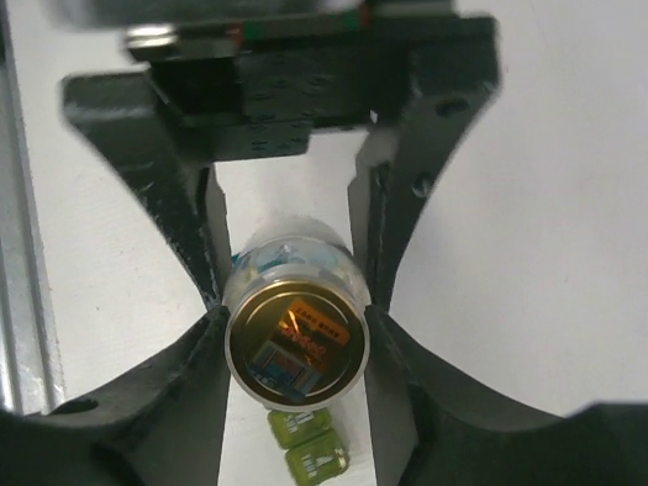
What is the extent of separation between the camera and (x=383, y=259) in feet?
0.543

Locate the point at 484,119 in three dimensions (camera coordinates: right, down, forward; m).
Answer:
(0.126, -0.097, 0.385)

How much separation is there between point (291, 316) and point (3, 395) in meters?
0.376

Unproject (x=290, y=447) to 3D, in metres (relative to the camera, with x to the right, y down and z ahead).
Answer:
(-0.023, 0.143, 0.330)

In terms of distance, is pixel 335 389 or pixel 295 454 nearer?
pixel 335 389

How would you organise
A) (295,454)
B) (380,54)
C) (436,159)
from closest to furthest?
(380,54)
(436,159)
(295,454)

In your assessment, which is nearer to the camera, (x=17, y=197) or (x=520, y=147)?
(x=520, y=147)

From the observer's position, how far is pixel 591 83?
383 millimetres

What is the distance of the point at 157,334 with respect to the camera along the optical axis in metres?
0.376

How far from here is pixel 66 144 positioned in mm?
411

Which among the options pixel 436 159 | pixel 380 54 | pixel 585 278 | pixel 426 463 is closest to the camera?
pixel 426 463

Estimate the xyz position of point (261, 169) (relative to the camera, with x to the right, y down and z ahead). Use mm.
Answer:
(-52, -60, 392)

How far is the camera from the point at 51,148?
0.412 m

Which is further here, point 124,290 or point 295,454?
point 124,290

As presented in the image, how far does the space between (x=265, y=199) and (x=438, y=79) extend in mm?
288

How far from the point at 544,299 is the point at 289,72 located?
0.303 meters

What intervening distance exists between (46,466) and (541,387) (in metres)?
0.362

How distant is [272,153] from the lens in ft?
0.648

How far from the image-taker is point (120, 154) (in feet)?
0.385

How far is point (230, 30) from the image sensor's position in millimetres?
110

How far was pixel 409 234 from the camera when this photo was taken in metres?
0.162

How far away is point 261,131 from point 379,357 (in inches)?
3.57
